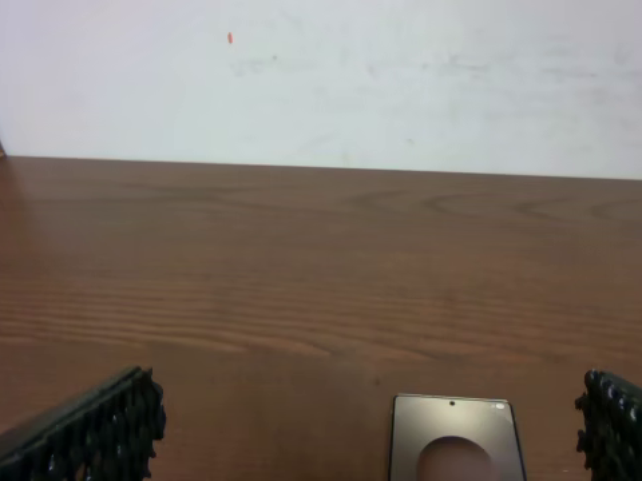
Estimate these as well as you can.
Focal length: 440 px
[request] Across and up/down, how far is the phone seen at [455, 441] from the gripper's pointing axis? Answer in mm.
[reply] 46mm right / 151mm down
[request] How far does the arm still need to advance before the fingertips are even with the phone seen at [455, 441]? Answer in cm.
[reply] 11.0cm
